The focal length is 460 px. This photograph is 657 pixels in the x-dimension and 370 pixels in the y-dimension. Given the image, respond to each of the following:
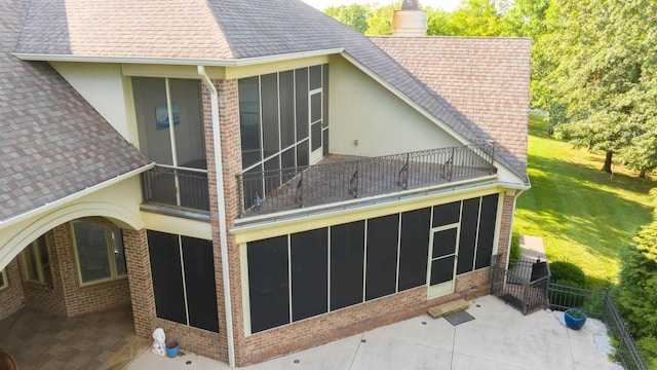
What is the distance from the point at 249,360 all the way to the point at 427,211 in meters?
5.44

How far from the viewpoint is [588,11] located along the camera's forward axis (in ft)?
86.6

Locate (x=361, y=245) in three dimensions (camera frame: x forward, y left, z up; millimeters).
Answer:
(10859, -789, -1421)

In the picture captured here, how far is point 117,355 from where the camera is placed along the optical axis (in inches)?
402

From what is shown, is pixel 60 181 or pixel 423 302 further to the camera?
pixel 423 302

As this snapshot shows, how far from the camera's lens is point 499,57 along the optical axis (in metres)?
14.8

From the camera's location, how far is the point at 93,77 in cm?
927

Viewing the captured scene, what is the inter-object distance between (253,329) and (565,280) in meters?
9.59

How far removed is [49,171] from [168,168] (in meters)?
2.26

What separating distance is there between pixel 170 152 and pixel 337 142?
241 inches

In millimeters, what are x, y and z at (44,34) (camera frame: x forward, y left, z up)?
(9648, 5967, 3162)

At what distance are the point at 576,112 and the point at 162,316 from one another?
24.9 meters

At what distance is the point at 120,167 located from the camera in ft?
28.9

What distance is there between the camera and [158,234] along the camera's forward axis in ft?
32.6

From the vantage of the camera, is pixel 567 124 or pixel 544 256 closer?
pixel 544 256

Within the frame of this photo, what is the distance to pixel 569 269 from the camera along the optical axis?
14.0 m

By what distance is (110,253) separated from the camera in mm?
11633

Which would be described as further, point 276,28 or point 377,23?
point 377,23

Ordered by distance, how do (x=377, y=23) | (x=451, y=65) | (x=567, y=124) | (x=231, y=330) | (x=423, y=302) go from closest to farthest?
(x=231, y=330) → (x=423, y=302) → (x=451, y=65) → (x=567, y=124) → (x=377, y=23)

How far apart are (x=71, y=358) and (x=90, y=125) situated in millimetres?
5173

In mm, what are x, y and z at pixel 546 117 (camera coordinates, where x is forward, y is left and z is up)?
(29547, -14044, 4329)

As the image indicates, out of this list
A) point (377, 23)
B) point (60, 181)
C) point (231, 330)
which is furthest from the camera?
point (377, 23)

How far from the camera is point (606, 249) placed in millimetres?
18578
